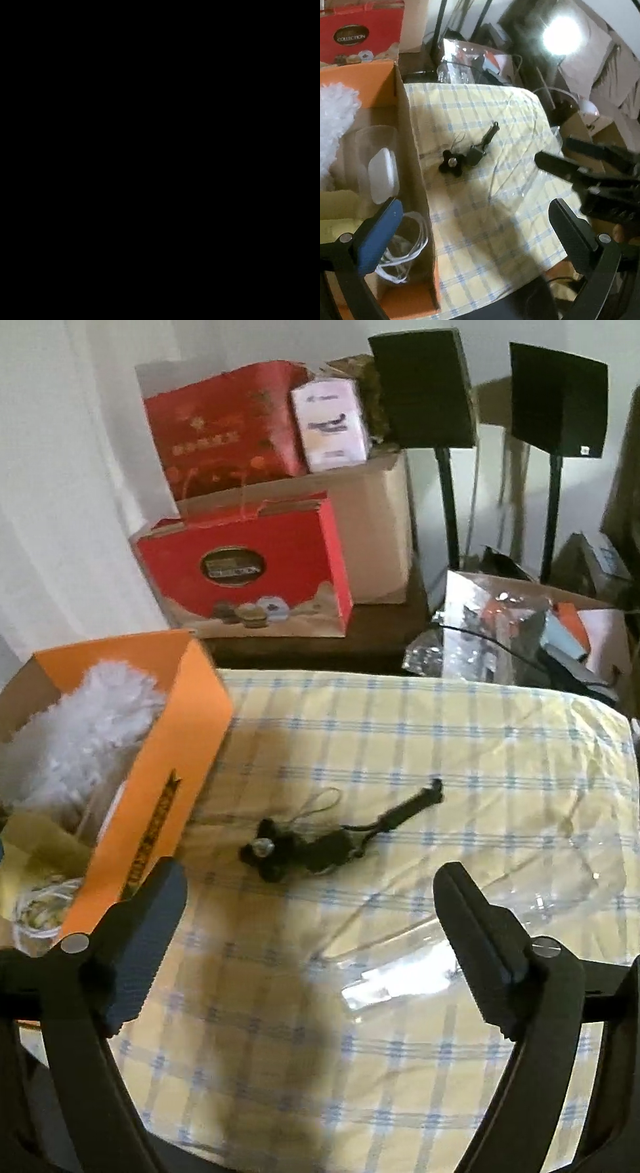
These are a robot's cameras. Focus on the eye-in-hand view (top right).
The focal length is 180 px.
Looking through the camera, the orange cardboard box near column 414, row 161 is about 0.18 m away.
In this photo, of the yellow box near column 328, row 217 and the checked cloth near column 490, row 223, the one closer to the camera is the yellow box.
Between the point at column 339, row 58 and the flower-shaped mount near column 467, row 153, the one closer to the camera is the flower-shaped mount near column 467, row 153.
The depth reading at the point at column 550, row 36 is 0.57 m.
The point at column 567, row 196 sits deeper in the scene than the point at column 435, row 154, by 0.07 m.
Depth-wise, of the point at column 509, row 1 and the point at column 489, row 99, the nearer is the point at column 489, row 99.
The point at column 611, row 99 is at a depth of 1.21 m.
